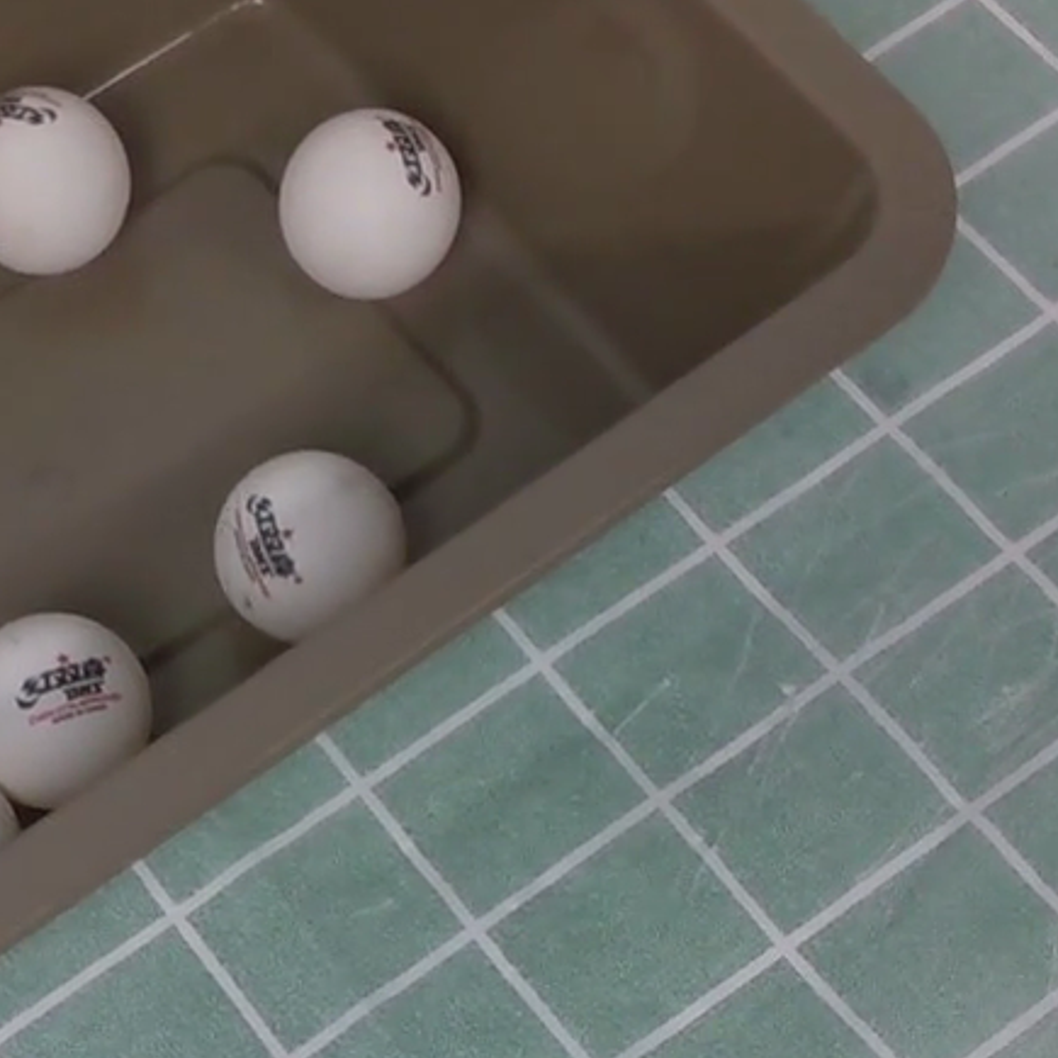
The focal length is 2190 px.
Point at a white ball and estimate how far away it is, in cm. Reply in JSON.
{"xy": [37, 173], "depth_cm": 48.0}
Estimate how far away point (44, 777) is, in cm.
43.1
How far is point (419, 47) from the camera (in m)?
0.500
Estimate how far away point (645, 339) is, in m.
0.487
